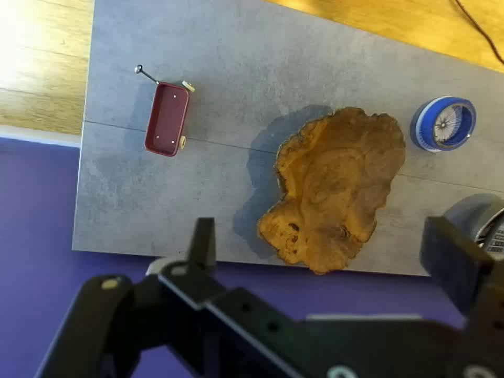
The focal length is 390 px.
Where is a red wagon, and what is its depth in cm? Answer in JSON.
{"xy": [166, 120], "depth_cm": 56.6}
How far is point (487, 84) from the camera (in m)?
0.70
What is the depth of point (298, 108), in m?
0.64
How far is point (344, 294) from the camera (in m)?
0.75
